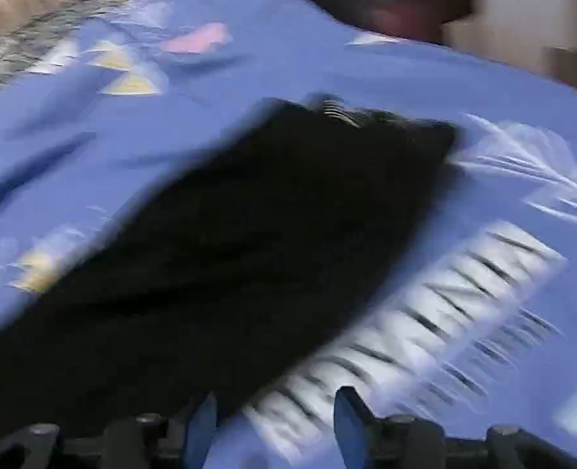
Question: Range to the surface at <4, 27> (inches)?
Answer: about 42.2 inches

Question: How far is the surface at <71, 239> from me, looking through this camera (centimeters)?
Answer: about 31.7 centimeters

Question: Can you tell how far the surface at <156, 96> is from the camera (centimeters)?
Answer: about 49.0 centimeters

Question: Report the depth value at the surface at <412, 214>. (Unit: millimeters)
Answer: about 245 millimeters

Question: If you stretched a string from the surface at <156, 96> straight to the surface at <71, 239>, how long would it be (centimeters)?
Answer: about 23.0 centimeters

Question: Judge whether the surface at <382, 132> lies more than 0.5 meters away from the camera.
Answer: nope

